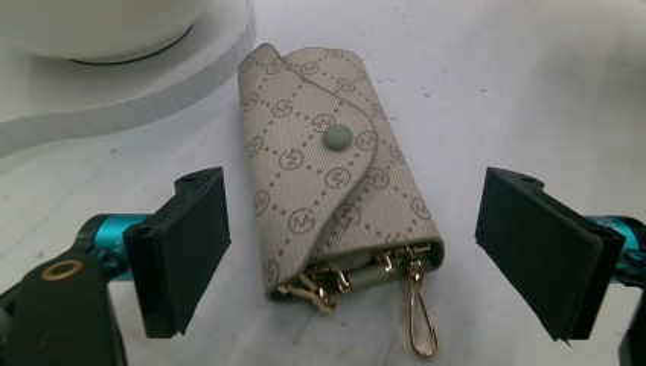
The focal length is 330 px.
(1) In this image, which is closer: the beige monogram key pouch or the white bowl?
Solution: beige monogram key pouch
(2) Set the gripper width for the beige monogram key pouch: how wide is it in millimetres? Digits only.
Solution: 56
